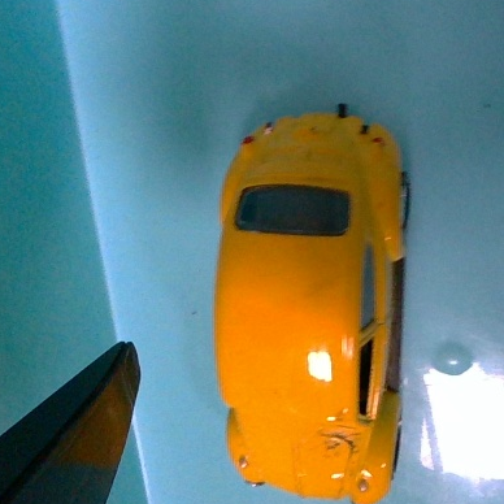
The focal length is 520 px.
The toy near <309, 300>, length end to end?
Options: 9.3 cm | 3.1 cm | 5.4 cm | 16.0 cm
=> 9.3 cm
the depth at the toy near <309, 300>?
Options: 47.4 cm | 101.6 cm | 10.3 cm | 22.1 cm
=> 10.3 cm
